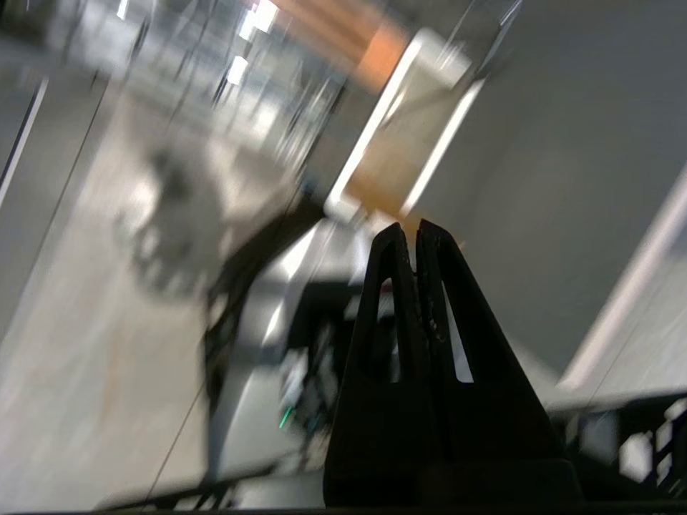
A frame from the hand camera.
**Is the spot at pixel (x=243, y=410) nearer to the point the photo was taken from than the caddy at (x=411, y=84)? Answer in JSON.**
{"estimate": false}

**Depth estimate for the spot at pixel (x=96, y=462), please. (in mm) Answer in JSON.**
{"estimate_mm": 1026}

**Checking: how far is the spot at pixel (x=16, y=435) from my camera right now in mm? Answer in JSON.**
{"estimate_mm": 972}

**Depth of the spot at pixel (x=192, y=280) from the viewer in mm? Answer in JSON.**
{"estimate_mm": 968}

**Range to the spot at pixel (x=533, y=188) in mm? Answer in JSON.**
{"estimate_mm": 372}

**How far does the spot at pixel (x=152, y=149) lie from the point of view of this shot in mm? Answer in JSON.**
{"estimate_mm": 884}

